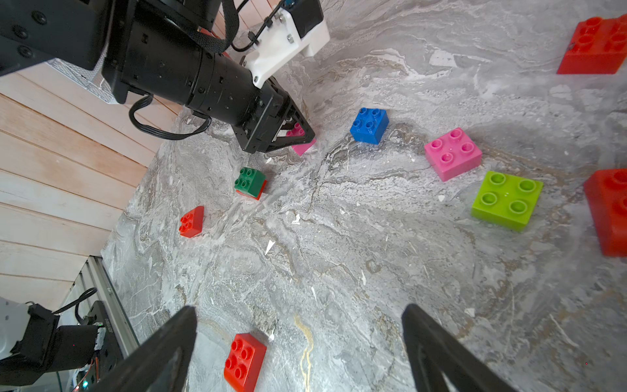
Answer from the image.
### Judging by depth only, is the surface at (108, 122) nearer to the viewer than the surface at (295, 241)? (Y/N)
N.

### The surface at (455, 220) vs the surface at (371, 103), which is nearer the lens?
surface at (455, 220)

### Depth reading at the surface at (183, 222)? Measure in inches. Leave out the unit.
15.2

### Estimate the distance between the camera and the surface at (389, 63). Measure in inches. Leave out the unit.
11.8

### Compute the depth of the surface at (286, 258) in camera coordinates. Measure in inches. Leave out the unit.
10.6

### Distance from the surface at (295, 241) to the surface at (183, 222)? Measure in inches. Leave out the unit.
9.1

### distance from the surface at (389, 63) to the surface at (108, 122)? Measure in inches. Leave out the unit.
26.8

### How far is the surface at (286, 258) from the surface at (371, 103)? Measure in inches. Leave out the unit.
8.6

